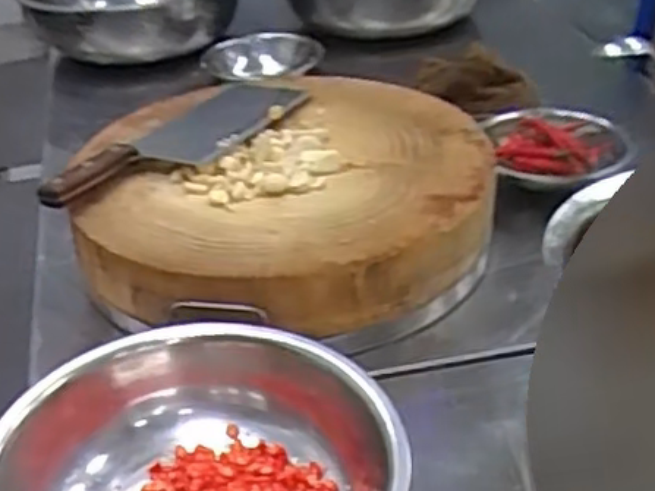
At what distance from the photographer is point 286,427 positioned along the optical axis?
0.69 meters

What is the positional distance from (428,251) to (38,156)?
7.029 ft

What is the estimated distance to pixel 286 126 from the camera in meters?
0.99

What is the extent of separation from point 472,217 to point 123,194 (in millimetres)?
336

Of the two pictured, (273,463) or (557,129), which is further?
(557,129)

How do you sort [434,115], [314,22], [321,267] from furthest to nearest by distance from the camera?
[314,22]
[434,115]
[321,267]

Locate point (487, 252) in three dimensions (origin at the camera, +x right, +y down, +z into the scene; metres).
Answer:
(0.155, 0.008, 0.903)

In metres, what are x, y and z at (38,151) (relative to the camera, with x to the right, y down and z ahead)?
(-0.877, -0.286, 2.690)

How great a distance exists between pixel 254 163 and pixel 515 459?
1.249 ft

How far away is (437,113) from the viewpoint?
3.325ft

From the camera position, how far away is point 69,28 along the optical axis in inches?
51.79

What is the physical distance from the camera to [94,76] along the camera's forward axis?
4.535 ft

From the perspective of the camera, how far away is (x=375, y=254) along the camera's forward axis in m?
0.78

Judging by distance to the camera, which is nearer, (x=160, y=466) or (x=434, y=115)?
(x=160, y=466)

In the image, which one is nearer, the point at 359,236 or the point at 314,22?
the point at 359,236

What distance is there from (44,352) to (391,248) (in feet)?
1.13

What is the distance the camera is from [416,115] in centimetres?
101.5

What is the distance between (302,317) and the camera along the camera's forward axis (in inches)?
30.28

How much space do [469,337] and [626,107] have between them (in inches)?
27.88

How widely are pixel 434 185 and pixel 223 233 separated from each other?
210mm

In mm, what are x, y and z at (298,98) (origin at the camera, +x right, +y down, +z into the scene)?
(-35, -168, 1054)

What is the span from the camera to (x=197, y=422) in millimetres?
694

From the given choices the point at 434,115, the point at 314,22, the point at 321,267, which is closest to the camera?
the point at 321,267
